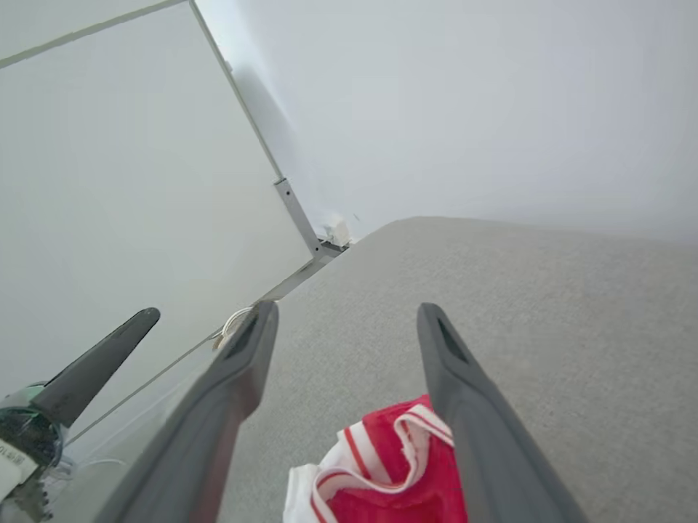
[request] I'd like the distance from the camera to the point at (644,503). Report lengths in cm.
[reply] 15.5 cm.
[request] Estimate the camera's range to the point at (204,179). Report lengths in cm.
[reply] 104.6 cm.
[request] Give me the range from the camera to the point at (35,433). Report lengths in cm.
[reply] 18.4 cm.
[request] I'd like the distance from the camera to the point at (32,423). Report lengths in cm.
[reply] 18.5 cm.
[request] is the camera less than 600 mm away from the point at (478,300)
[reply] Yes.
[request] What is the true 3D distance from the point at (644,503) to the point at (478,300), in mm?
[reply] 195 mm.
